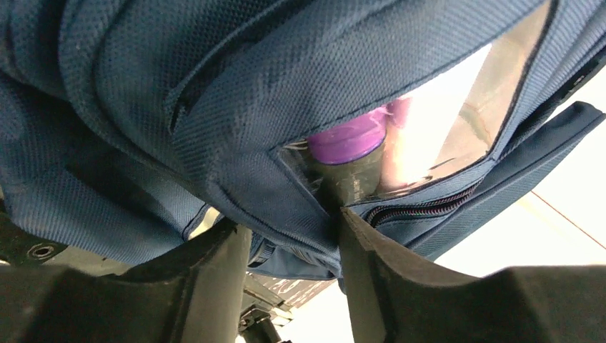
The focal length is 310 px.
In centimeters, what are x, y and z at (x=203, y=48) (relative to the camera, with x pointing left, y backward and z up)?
(1.9, -6.2, 2.5)

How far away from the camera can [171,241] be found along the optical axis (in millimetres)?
143

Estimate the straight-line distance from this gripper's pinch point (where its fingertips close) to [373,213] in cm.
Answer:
4.0

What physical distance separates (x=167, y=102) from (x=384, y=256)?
66 millimetres

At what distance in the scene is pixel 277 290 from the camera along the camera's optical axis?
568 millimetres

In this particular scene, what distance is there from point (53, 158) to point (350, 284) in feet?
0.330

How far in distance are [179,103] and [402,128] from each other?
0.227 ft

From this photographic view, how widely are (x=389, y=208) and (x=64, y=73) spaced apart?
0.135 meters

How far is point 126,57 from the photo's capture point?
63 millimetres

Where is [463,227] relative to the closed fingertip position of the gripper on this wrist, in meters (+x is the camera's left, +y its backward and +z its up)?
(-0.121, -0.071, -0.020)

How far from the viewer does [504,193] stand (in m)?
0.210

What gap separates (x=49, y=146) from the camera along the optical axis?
0.084 metres

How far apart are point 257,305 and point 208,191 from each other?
1.749 feet

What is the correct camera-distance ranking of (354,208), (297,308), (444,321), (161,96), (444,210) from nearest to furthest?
(444,321) < (161,96) < (354,208) < (444,210) < (297,308)

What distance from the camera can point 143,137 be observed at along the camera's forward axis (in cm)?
7.7

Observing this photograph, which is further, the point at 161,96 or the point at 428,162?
the point at 428,162

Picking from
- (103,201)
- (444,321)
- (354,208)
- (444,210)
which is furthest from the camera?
(444,210)

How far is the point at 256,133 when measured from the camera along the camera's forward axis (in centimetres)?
7.1

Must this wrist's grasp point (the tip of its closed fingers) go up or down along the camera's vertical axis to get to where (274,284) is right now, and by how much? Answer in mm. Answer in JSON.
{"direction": "down", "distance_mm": 168}

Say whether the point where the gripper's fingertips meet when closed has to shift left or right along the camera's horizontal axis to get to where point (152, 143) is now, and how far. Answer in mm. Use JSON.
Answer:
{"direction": "left", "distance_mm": 34}

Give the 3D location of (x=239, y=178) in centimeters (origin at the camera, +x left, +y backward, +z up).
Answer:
(1.6, -8.3, -0.1)

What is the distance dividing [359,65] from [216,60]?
0.029m

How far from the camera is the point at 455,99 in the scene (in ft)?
0.312

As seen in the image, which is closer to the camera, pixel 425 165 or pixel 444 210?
pixel 425 165

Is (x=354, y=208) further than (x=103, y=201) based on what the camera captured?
Yes

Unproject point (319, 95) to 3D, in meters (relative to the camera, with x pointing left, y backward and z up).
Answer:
(-0.005, -0.066, 0.017)

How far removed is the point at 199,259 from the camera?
0.080 m
